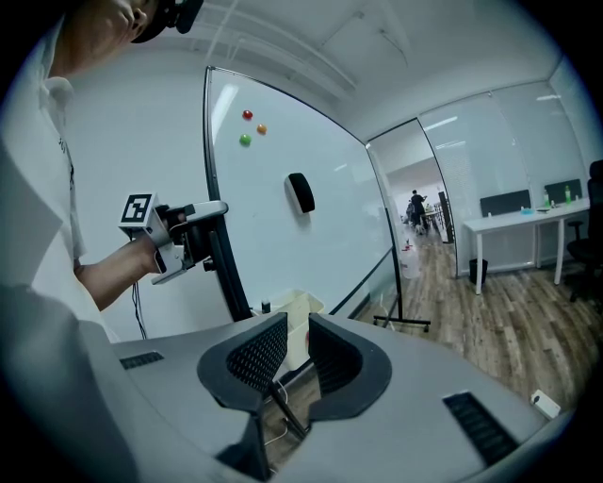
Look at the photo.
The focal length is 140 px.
Comparing the spot at 209,281 and the eraser @ 301,192, the more distant object is the spot at 209,281.
Comparing the spot at 396,188 and the red magnet @ 247,115, the more distant object is the spot at 396,188.
Comparing the spot at 237,228 and the spot at 388,299, the more distant object is the spot at 388,299.
Comparing the spot at 177,316 and the spot at 280,139, the more distant object is the spot at 177,316.
Relative to the camera, the spot at 273,282 sits at a depth of 31cm.
The real-world distance between the eraser @ 301,192 and the red magnet @ 247,115 is approximately 28cm.
